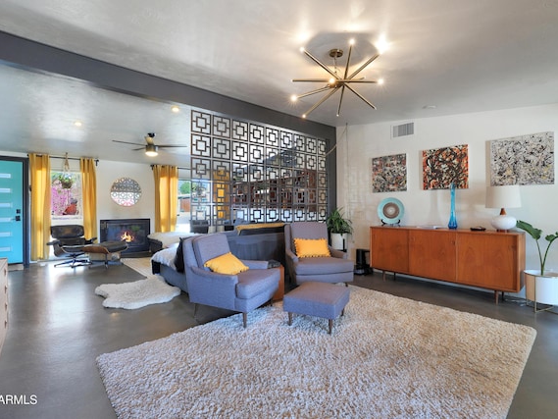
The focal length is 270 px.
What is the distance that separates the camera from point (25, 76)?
9.90 ft

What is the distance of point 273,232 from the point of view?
15.3ft

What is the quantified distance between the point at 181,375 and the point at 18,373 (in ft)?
4.20

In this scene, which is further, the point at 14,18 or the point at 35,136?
the point at 35,136

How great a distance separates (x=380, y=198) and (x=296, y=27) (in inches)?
143

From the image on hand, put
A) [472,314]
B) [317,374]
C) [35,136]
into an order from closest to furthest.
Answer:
[317,374] → [472,314] → [35,136]

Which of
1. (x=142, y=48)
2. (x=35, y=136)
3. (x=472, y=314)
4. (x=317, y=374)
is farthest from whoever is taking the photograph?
(x=35, y=136)

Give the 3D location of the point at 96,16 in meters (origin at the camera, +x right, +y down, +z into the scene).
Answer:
(-1.47, -1.56, 2.20)

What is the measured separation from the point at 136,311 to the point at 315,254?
2.51 m

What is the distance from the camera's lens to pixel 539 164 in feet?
12.2

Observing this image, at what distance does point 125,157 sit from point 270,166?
4812mm

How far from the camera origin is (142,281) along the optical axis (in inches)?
182

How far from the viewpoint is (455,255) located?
12.8 feet

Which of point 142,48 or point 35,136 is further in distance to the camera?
point 35,136

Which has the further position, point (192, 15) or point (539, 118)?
point (539, 118)

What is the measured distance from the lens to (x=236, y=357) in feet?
7.44

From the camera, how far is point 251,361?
221 centimetres

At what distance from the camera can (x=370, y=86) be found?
11.5 feet

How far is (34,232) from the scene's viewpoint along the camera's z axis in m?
6.44

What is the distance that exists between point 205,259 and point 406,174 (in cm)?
378

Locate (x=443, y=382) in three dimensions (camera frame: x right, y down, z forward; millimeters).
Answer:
(1176, 1232, 1930)

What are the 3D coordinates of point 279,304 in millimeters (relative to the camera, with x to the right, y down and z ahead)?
(1, 1233, 3513)

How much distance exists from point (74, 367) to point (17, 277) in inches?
172
